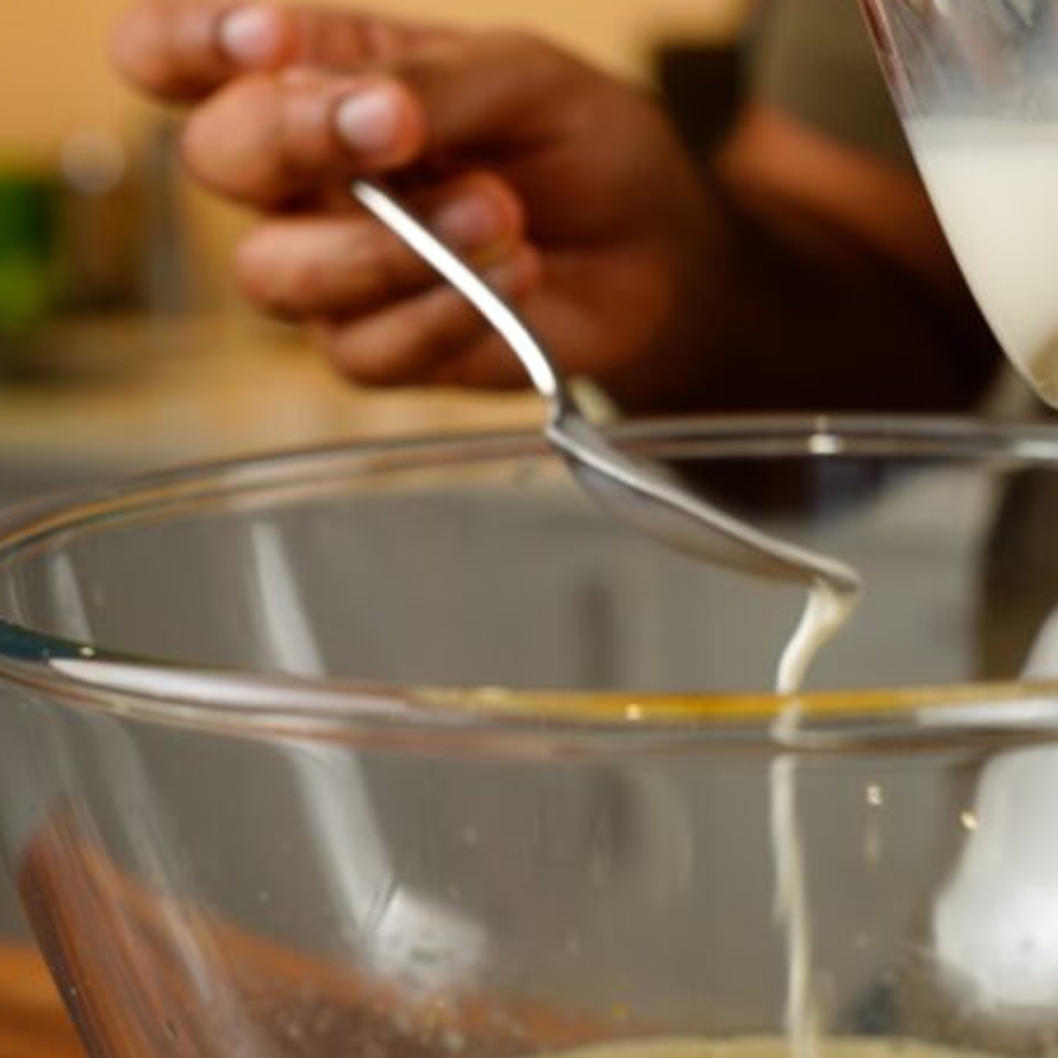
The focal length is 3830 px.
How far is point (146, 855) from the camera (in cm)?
53.5
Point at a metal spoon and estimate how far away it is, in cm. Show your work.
Position in the image: (594, 446)
Endpoints: (350, 188), (855, 592)
Size in the image = sqrt((855 - 350)^2 + (592 - 188)^2) = 647 px
True size ≈ 11.0 cm
Distance from the camera = focal length * true size / size in the image = 3830 * 11.0 / 647 = 65.1 cm
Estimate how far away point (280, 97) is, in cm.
68.5
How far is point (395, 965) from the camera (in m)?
0.566
